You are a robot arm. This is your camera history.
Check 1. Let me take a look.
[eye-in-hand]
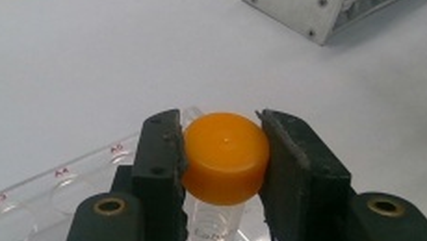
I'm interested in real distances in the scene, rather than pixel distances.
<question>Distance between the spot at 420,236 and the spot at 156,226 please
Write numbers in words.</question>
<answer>Four centimetres.</answer>
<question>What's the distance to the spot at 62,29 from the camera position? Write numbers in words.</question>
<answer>Thirty-five centimetres.</answer>
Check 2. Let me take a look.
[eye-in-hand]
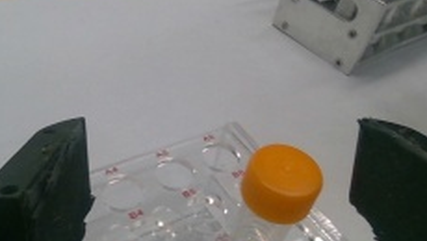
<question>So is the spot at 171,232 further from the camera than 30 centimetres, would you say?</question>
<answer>No.</answer>
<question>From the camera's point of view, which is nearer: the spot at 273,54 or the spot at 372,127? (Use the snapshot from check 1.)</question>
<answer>The spot at 372,127.</answer>
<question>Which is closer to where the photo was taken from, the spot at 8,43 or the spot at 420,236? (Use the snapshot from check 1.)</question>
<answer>The spot at 420,236.</answer>
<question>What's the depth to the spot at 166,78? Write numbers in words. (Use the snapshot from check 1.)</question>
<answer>Thirty-one centimetres.</answer>
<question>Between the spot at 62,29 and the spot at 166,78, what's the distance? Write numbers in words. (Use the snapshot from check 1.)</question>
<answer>Eleven centimetres.</answer>
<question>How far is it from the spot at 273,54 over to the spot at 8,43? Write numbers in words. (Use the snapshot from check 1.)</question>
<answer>Twenty-two centimetres.</answer>
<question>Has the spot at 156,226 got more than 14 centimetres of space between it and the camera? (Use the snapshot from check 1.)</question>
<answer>No.</answer>
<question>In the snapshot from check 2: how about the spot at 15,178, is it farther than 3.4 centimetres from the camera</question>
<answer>Yes.</answer>
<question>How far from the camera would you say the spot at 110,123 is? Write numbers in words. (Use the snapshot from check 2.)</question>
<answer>Twenty-nine centimetres.</answer>
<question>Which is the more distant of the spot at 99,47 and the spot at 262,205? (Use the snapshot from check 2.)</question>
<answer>The spot at 99,47.</answer>
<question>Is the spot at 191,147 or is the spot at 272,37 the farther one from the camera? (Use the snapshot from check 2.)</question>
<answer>The spot at 272,37.</answer>
